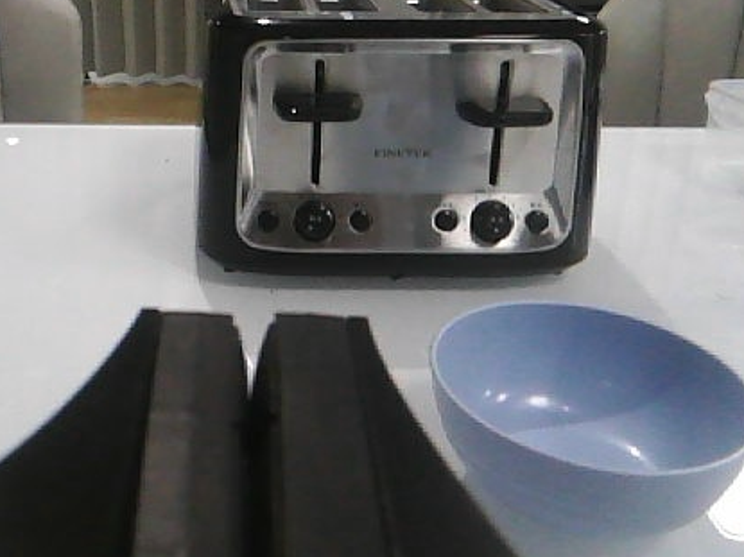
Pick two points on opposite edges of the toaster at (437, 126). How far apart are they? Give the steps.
Physical span ~ 24.9 cm
Edges: (202, 122), (597, 129)
Span in the image = sqrt((597 - 202)**2 + (129 - 122)**2) = 395 px
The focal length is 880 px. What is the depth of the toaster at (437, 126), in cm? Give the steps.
Distance = focal length * physical span / span in the image = 880 * 24.9 / 395 = 55.5 cm
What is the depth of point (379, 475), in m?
0.08
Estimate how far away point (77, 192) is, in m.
0.74
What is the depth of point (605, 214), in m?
0.71
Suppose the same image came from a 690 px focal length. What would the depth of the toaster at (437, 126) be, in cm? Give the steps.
Distance = focal length * physical span / span in the image = 690 * 24.9 / 395 = 43.5 cm
